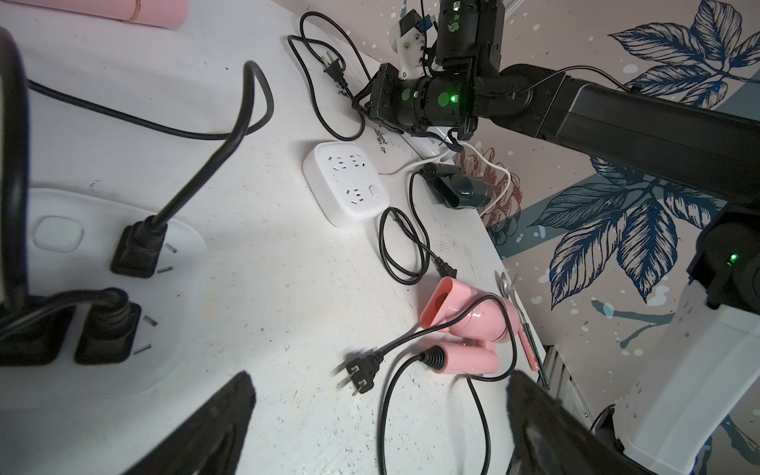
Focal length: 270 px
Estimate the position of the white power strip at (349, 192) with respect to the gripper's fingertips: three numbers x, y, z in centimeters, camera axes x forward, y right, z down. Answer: 21.2, -3.3, -9.4
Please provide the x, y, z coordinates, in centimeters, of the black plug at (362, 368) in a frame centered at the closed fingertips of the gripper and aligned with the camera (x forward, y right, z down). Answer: 14.4, -1.4, 6.4
